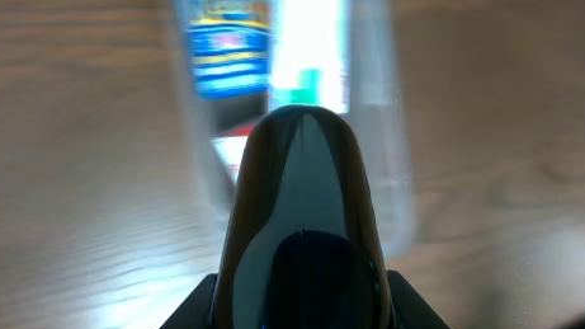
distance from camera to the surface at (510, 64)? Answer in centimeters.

~43.0 cm

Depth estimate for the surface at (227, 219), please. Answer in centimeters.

~34.7 cm

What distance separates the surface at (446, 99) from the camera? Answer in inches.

~16.1 in

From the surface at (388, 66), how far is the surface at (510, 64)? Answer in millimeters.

~148 mm

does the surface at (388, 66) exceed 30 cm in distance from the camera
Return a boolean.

true

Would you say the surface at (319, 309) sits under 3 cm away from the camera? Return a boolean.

false

